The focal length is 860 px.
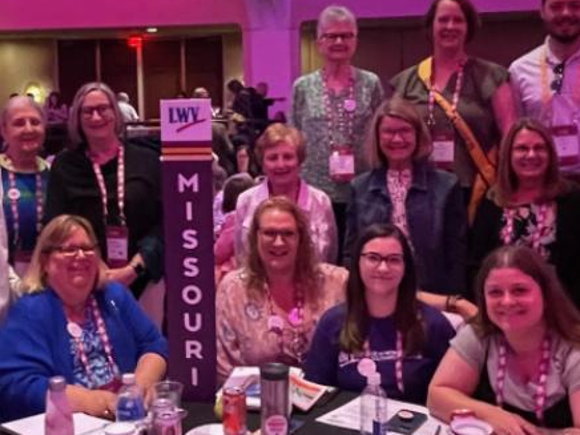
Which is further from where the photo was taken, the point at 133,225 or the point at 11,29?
the point at 11,29

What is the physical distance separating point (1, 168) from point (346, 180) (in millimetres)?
1449

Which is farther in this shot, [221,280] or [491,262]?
[221,280]

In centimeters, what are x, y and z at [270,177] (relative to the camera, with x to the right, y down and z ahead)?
(-8, -17, 359)

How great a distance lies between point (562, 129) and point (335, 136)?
987mm

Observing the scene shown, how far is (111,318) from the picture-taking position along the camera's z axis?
2881 mm

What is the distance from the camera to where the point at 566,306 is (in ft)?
7.63

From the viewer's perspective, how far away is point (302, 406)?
7.85ft

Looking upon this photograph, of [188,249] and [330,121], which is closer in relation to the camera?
[188,249]

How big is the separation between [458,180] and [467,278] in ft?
1.29

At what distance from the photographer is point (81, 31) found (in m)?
14.5

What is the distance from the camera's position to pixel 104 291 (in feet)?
9.56

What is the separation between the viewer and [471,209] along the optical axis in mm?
3582

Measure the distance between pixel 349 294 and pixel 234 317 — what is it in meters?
0.48

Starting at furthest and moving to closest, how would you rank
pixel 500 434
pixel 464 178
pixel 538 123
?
pixel 464 178, pixel 538 123, pixel 500 434

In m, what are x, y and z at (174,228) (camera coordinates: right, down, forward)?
(-0.29, 0.03, 2.18)

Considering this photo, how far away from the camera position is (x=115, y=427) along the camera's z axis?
6.45ft

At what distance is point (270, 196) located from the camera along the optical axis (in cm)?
359

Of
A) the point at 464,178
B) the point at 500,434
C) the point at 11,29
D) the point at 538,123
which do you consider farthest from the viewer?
the point at 11,29

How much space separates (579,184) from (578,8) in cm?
69

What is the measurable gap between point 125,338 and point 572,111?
1.93m

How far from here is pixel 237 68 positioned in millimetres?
16612

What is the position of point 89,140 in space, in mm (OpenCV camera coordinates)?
(-814, -314, 3490)
